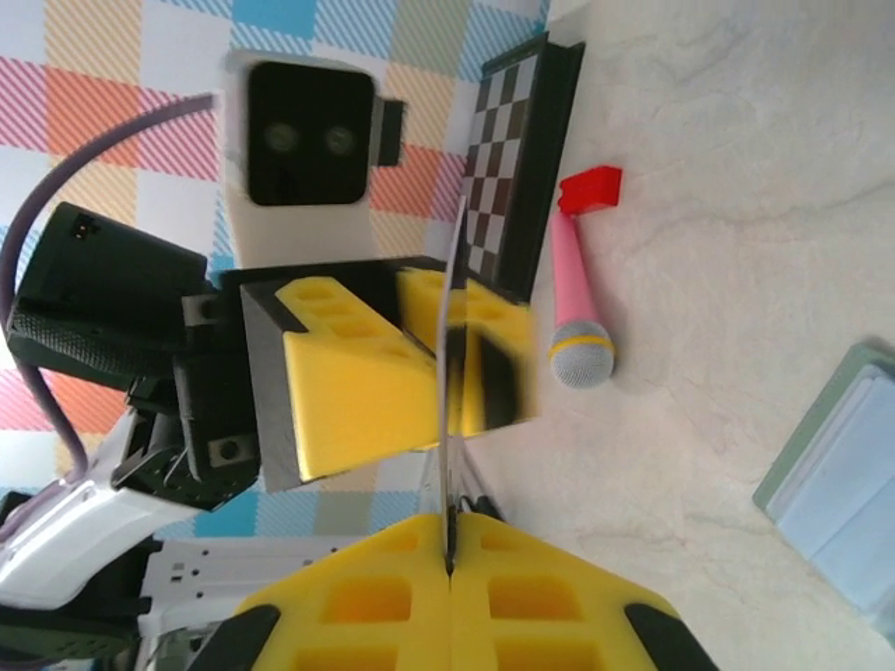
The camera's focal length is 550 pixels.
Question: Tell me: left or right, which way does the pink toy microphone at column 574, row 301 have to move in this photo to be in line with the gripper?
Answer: left

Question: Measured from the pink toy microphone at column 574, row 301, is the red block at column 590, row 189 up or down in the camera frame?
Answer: up

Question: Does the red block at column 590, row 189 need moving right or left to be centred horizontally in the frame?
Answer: left

